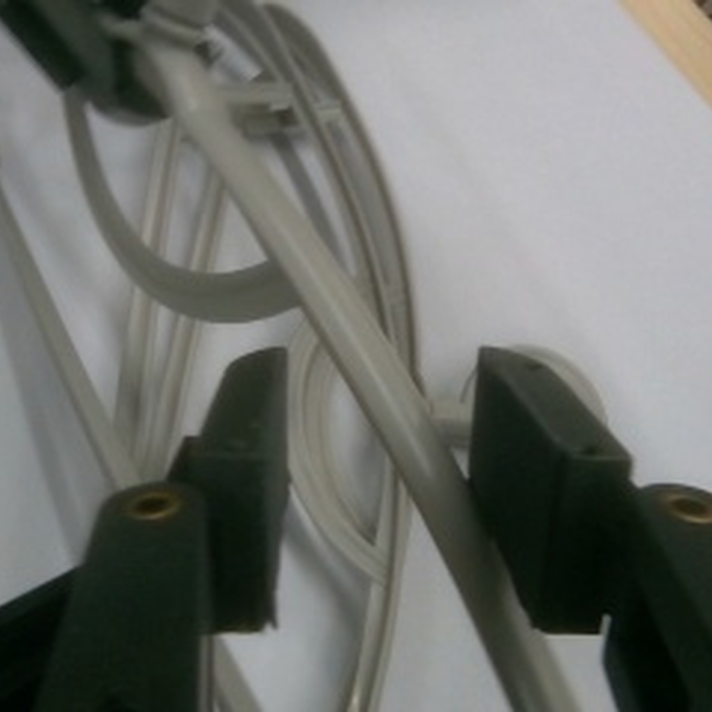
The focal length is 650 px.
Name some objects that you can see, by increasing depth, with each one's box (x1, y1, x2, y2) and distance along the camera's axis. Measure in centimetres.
white cable: [139, 33, 573, 709], 10.7 cm
white cable: [288, 329, 386, 581], 22.3 cm
white cable: [142, 175, 225, 478], 25.4 cm
white cable: [113, 122, 181, 466], 25.7 cm
white cable: [222, 6, 415, 709], 30.3 cm

